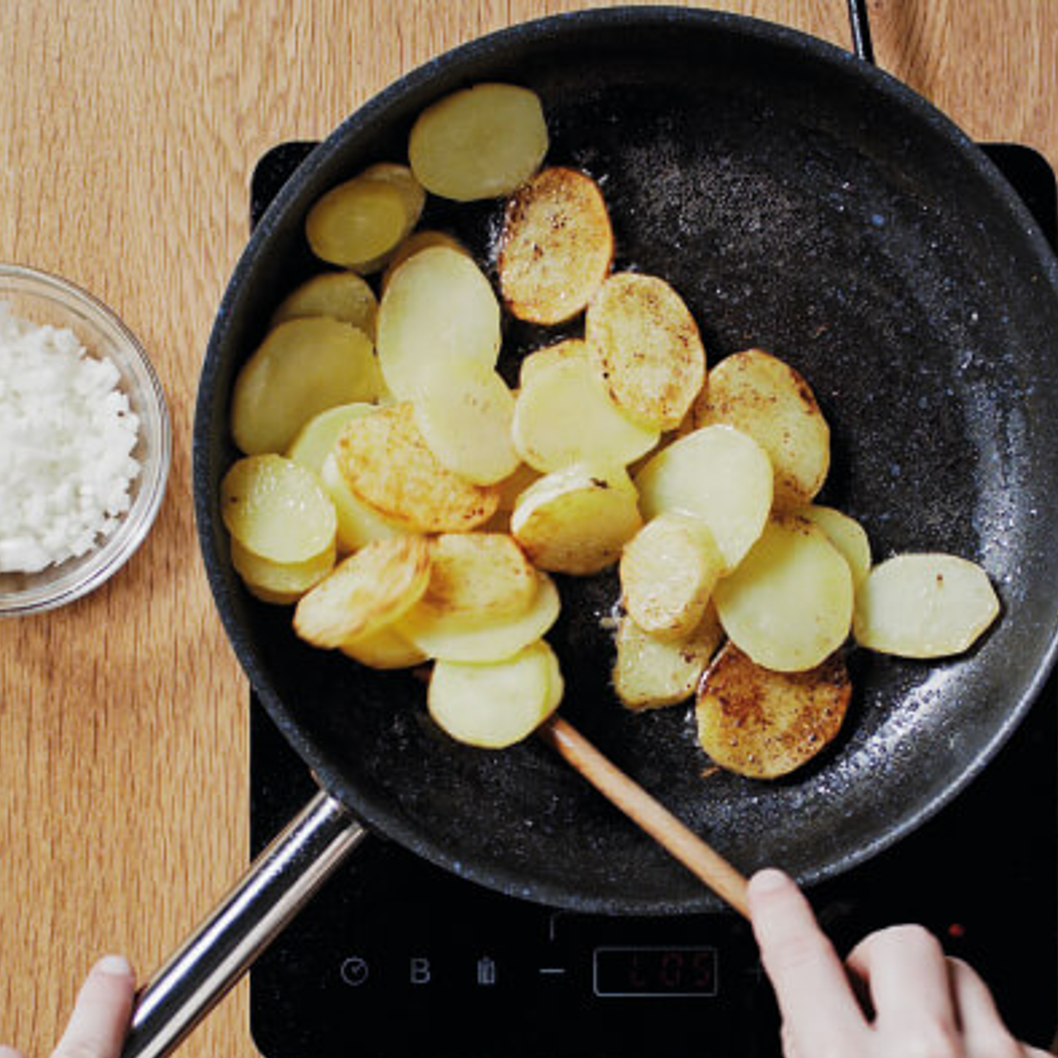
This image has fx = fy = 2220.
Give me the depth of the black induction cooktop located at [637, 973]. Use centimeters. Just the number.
78.4
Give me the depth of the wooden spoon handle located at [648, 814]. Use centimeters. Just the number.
73.8
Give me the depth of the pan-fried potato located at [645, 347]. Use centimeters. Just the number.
77.2
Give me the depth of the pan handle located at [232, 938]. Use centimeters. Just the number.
69.8
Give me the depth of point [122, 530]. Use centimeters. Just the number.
79.7
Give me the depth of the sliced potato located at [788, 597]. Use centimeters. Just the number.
76.8
